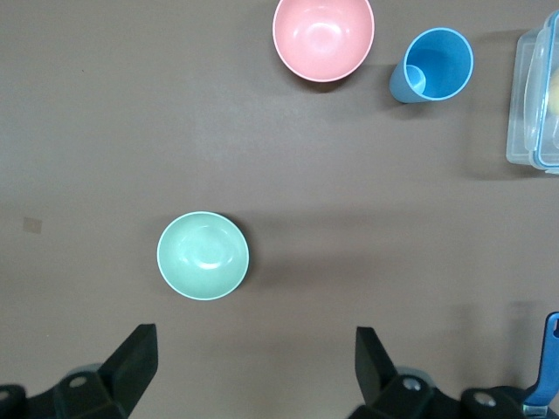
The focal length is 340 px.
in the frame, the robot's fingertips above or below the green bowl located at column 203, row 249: below
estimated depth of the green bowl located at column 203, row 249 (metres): 0.540
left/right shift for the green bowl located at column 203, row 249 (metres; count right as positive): -0.111
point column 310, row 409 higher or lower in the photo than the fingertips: lower
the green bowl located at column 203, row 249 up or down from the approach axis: down
